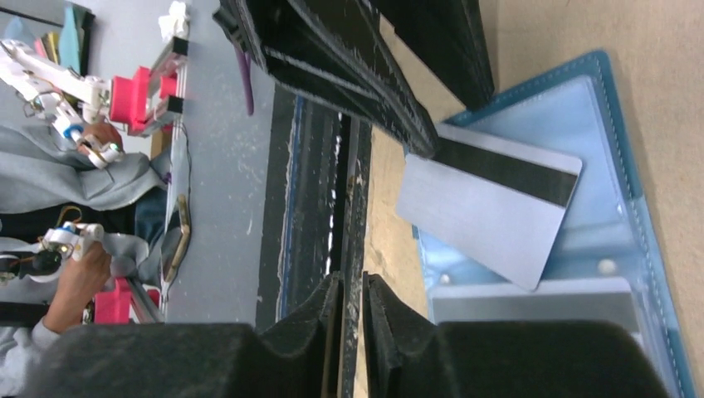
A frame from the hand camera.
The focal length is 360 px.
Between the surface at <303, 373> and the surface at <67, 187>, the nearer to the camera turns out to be the surface at <303, 373>.
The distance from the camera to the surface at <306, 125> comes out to 302 mm.
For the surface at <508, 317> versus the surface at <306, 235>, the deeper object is the surface at <306, 235>.
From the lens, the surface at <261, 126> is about 374 mm away.
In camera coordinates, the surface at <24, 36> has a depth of 2197 mm.
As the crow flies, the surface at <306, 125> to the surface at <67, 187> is 951 mm.
